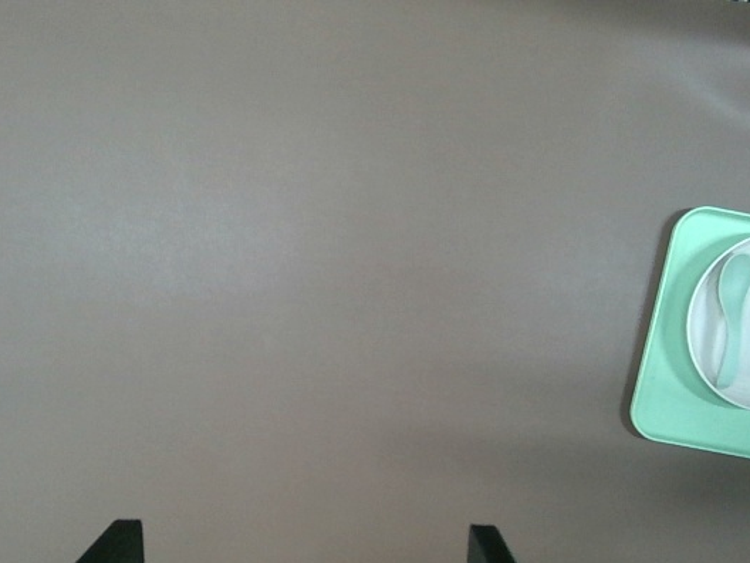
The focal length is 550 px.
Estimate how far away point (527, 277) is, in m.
0.620
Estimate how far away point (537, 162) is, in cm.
60.9
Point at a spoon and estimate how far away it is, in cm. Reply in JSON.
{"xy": [736, 277], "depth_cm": 60.3}
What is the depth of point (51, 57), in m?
0.603
